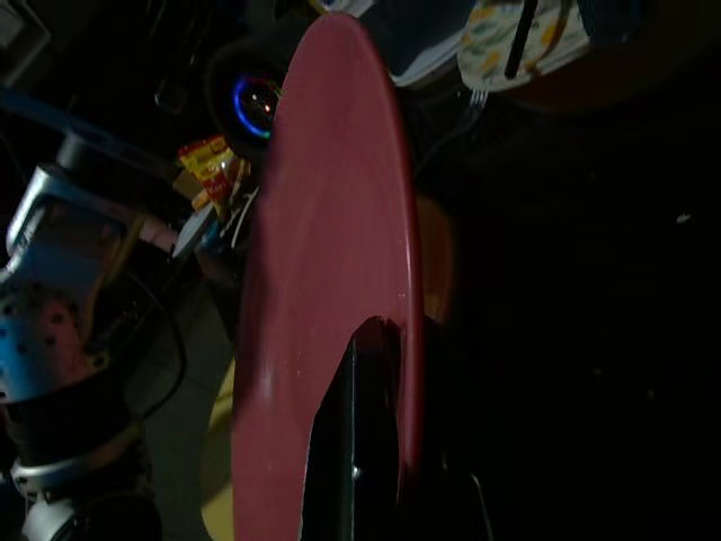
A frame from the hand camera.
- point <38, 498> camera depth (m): 0.257
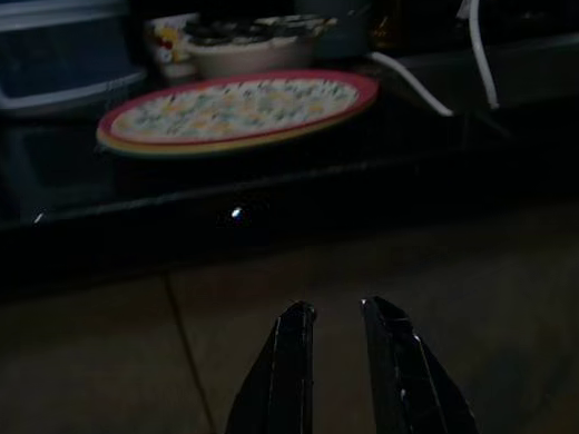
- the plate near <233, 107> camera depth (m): 0.378
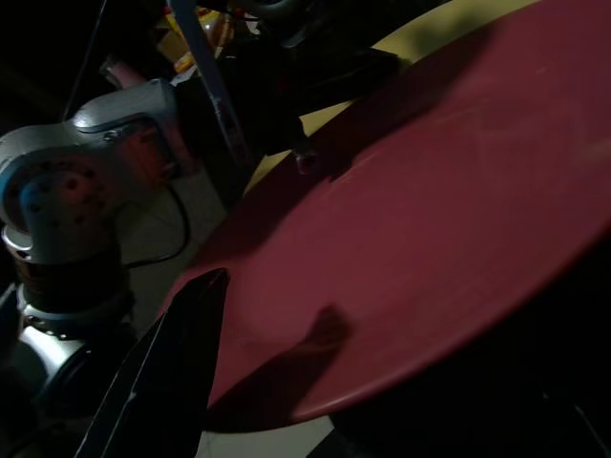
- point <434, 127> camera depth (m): 0.158
